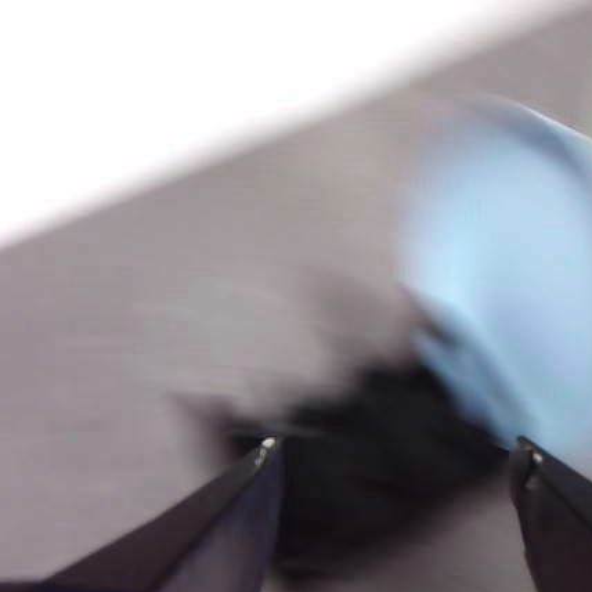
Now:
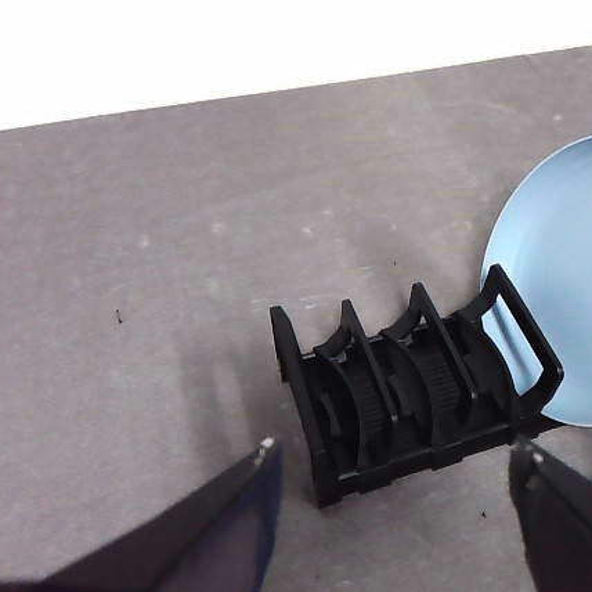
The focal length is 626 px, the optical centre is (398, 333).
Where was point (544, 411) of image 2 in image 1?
hidden
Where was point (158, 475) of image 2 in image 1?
hidden
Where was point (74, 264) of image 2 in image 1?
[76, 373]
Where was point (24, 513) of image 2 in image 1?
out of view
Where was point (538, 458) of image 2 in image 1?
on the gripper
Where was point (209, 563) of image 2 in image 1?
on the gripper
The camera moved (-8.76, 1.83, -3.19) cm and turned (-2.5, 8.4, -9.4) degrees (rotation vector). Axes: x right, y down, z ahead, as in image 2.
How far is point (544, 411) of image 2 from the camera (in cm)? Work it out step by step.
Match in image 1: hidden, so can't triangulate
Depth by eye ≈ 45.8 cm
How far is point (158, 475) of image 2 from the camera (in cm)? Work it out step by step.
Match in image 1: hidden, so can't triangulate
Depth by eye ≈ 44.4 cm
